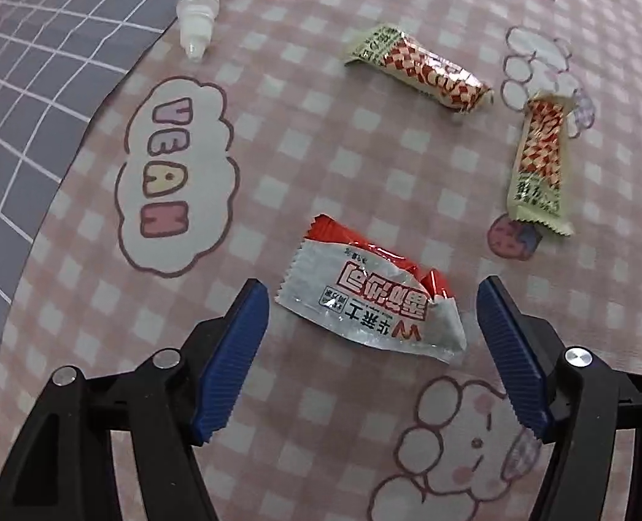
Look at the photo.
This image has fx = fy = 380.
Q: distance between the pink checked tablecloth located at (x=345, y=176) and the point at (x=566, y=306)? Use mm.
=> Approx. 115 mm
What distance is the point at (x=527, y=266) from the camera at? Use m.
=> Approx. 0.147 m
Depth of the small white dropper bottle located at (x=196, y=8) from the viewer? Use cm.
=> Approx. 15.6 cm
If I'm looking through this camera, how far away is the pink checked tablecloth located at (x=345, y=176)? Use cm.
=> Approx. 15.5 cm
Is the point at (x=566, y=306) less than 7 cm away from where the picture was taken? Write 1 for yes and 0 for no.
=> 0
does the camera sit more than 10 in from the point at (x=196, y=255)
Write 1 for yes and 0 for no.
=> 0
